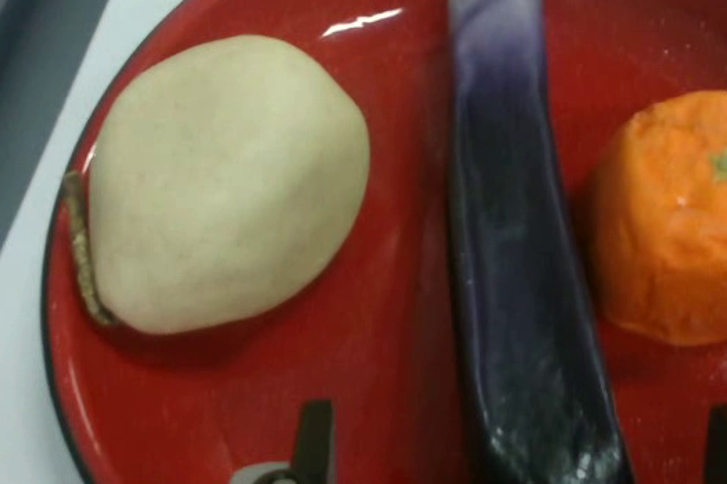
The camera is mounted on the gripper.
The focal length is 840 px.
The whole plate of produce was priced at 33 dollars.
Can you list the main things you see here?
Eggplant, pale stemmed fruit, round orange item, red plate
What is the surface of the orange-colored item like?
It looks bumpy and wrinkled, with uneven dents.
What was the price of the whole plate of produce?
33 dollars
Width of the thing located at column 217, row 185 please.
~3 in.
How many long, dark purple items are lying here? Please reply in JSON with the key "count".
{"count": 1}
